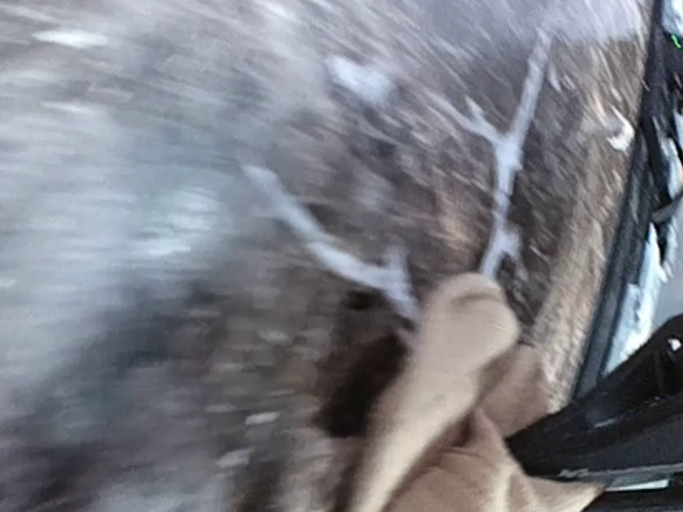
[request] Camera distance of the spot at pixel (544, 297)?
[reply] about 0.197 metres
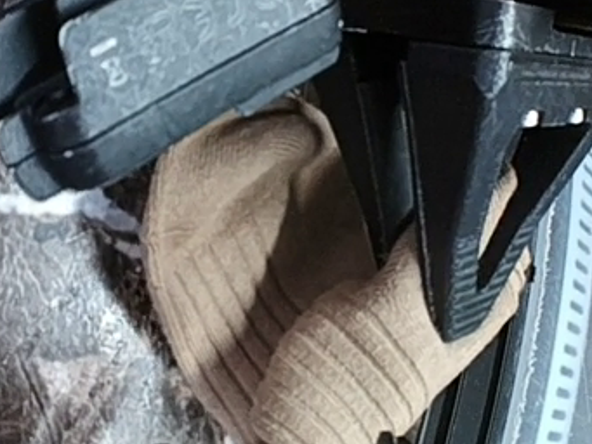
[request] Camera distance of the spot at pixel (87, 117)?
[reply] about 0.065 metres
